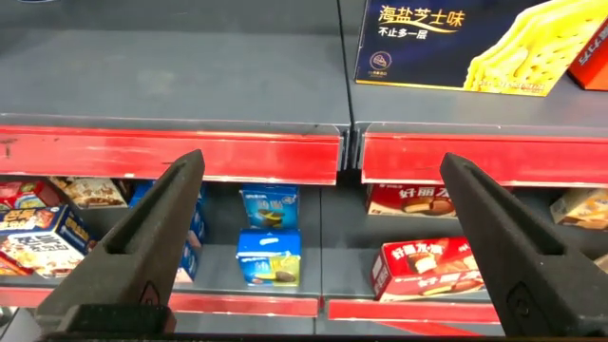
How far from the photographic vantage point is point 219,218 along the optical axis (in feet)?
2.187

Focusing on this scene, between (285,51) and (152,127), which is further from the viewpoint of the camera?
(285,51)

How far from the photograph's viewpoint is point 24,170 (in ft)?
0.851

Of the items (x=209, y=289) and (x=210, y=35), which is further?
(x=209, y=289)

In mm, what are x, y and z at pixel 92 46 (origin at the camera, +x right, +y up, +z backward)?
(-216, 128, -317)

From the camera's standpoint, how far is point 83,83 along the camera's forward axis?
27.6cm

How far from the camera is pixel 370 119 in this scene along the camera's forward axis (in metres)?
0.246

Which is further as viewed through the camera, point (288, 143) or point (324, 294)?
point (324, 294)

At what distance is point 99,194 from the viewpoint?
0.636 meters

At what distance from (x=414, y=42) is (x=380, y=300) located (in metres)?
0.465

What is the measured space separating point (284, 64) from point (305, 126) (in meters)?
0.088

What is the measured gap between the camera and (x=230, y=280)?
58.7cm

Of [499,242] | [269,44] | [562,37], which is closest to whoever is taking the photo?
[499,242]

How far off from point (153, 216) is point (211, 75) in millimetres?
225

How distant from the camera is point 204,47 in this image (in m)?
0.316

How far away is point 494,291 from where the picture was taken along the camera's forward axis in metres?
0.090

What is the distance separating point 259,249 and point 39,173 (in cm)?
30.1

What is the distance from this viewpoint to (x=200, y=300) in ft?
1.901

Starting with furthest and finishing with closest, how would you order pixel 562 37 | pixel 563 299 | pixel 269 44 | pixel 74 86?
pixel 269 44, pixel 74 86, pixel 562 37, pixel 563 299

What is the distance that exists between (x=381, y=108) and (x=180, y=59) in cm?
19.8

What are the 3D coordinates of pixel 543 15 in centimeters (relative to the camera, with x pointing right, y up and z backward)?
(16.7, 10.7, -21.3)

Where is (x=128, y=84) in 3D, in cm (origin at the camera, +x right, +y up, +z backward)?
(-15.5, 7.7, -27.5)
